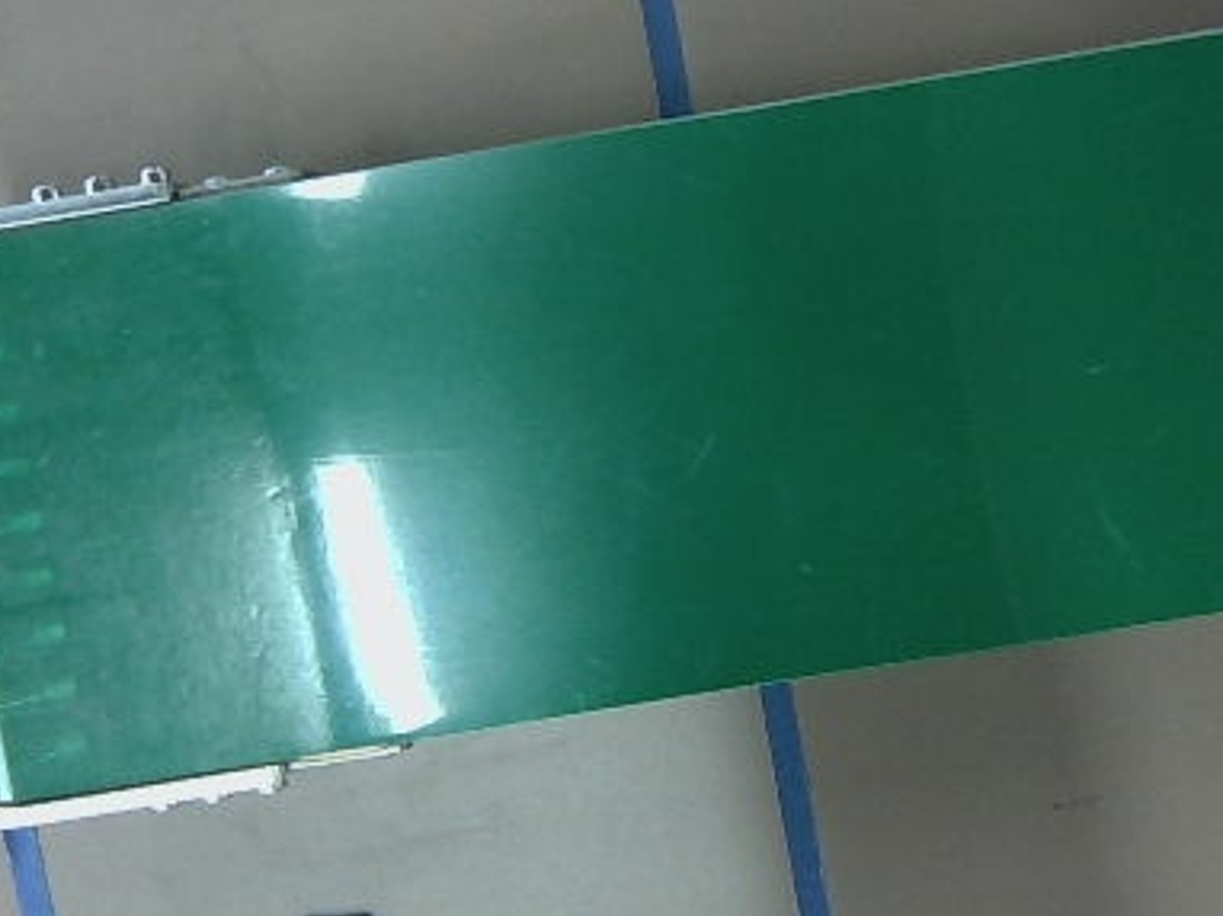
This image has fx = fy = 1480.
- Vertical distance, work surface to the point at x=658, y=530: 70 mm
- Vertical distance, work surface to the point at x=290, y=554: 70 mm
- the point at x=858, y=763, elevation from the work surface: 0 mm
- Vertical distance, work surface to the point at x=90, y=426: 70 mm
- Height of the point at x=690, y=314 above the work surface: 70 mm
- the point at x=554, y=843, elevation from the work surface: 0 mm
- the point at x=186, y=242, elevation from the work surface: 70 mm
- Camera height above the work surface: 455 mm
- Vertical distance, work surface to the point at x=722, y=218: 70 mm
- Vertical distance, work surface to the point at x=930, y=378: 70 mm
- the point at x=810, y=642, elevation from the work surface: 70 mm
